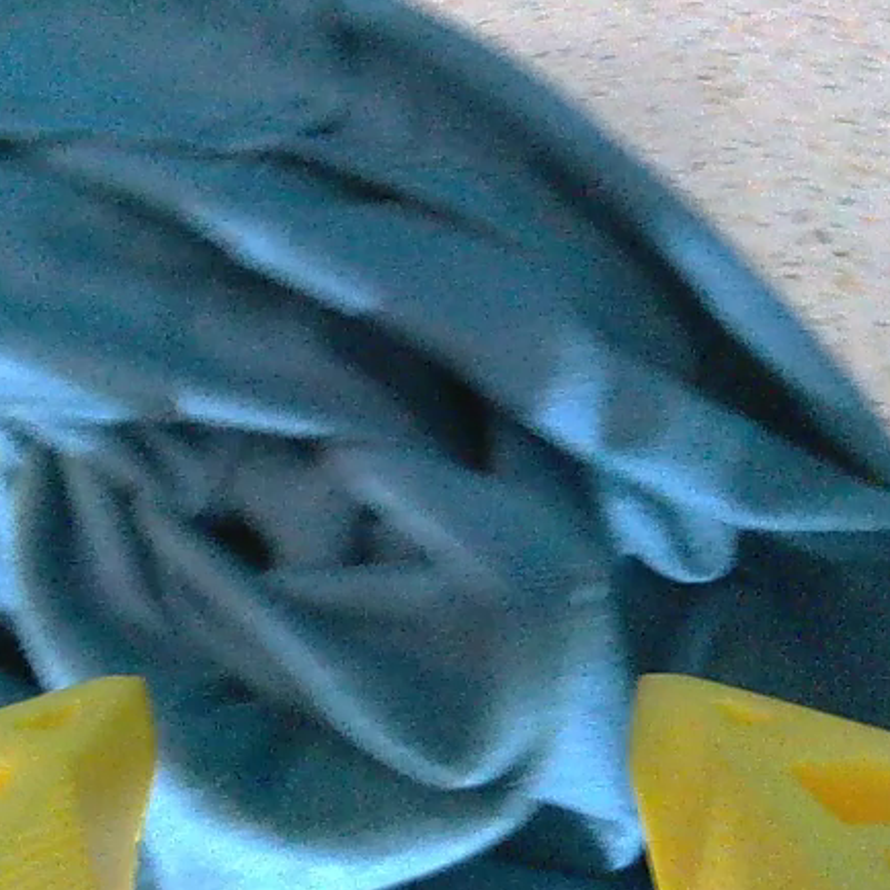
Centering the tool tip on the fabric seen at column 363, row 614 calls for a sideways translation of 0.004m left.
The remaining forward travel before the fingers are even with the fabric seen at column 363, row 614 is 0.029m.
